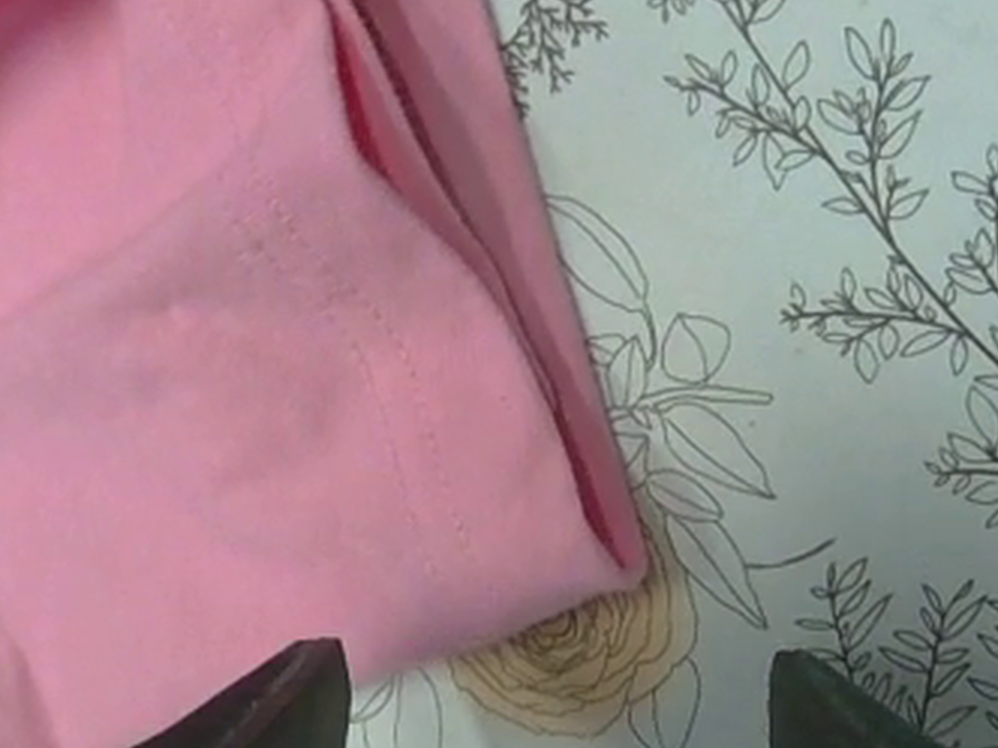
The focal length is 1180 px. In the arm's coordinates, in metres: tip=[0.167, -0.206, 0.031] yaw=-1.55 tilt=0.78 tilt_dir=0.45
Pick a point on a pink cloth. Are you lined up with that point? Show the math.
Pink cloth: at (91, 352)
Where the gripper would land if lowered straight down: (603, 638)
Error right in the image ≈ -0.079 m
Error up in the image ≈ 0.040 m
Image right, in the arm's axes = (cos(yaw), sin(yaw)) = (cos(-1.55), sin(-1.55)) = (0.021, -1.000)
Image up, in the arm's axes = (-sin(yaw), cos(yaw)) = (1.000, 0.021)
Move = error right × image right + error up × image up = -0.079 × (0.021, -1.000) + 0.040 × (1.000, 0.021) = (0.038, 0.080) m
Goal = tip + move = (0.167, -0.206) + (0.038, 0.080) = (0.205, -0.126) m
Distance to move = √(0.038² + 0.080²) = 0.089 m
Lined up (within 0.02 m)? 0.089 ≥ 0.02, so no
